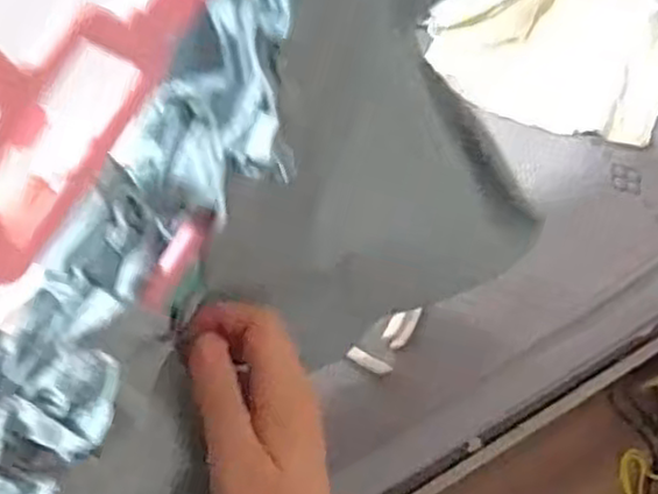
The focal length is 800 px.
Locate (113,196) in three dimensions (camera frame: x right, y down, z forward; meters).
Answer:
(-0.064, -0.015, 0.238)

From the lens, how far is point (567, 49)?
1050 mm

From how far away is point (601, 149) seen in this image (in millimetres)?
1009

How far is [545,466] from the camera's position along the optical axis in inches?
54.75

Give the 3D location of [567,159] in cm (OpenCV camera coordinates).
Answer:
(29.8, -10.8, 101.6)

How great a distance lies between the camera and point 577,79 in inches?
40.58

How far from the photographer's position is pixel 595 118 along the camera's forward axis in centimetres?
101.8

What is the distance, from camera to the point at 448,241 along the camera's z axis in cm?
59.4

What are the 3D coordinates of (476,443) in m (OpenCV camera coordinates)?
(0.207, 0.277, 1.120)

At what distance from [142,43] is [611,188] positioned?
35.16 inches

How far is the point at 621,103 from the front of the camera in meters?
1.019

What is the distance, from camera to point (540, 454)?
1.397 m

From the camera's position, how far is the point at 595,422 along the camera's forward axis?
4.642 feet
